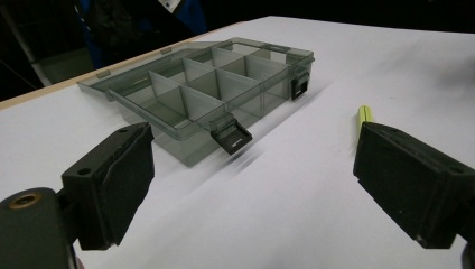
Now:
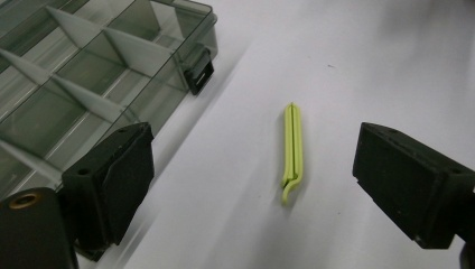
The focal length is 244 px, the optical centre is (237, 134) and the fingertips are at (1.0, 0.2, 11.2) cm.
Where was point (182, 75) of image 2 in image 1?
[289, 83]
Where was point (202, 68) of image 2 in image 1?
[303, 82]
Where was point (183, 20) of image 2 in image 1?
[289, 62]
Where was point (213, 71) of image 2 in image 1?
[306, 90]
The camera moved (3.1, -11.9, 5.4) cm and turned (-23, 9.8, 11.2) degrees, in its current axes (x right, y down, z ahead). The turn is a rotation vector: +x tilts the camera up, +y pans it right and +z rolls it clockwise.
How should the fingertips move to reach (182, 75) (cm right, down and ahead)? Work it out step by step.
Same point in image 1: (289, 83)
Lens distortion: small
With the camera's turn undone = (289, 83) rotated by (23, -9.8, -11.2) degrees = (229, -40)
Disparity in y = -40 − 75 = -115 px
Pixels from centre = -40 − 134 = -174 px
Depth = (focal length × move down − pixels from centre × move ahead) / disparity = (244 × (-11.9) − (-174) × 5.4) / (-115) = (-2903.6 − (-939.6)) / (-115) = -1964 / (-115) = 17.1 cm
Right of the camera = (x − centre x) × depth / focal length = (182 − 237) × 17.1 / 244 = -3.9 cm
Down from the camera = (y − centre y) × depth / focal length = (75 − 134) × 17.1 / 244 = -4.1 cm
Offset = (right, down, depth) − fingertips = (-3.9, -4.1, 17.1) − (1.0, 0.2, 11.2) = (-4.9, -4.3, 5.9) cm
If I closed now, would that point be between the fingertips? no
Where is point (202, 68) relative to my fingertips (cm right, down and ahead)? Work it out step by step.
Same point in image 1: (303, 82)
Lens distortion: small
With the camera's turn undone = (303, 82) rotated by (23, -9.8, -11.2) degrees = (244, -44)
Disparity in y = -44 − 68 = -112 px
Pixels from centre = -44 − 134 = -178 px
Depth = (focal length × move down − pixels from centre × move ahead) / disparity = (244 × (-11.9) − (-178) × 5.4) / (-112) = (-2903.6 − (-961.2)) / (-112) = -1942.4 / (-112) = 17.3 cm
Right of the camera = (x − centre x) × depth / focal length = (202 − 237) × 17.3 / 244 = -2.5 cm
Down from the camera = (y − centre y) × depth / focal length = (68 − 134) × 17.3 / 244 = -4.7 cm
Offset = (right, down, depth) − fingertips = (-2.5, -4.7, 17.3) − (1.0, 0.2, 11.2) = (-3.5, -4.9, 6.1) cm
If I closed now, would that point be between the fingertips? no
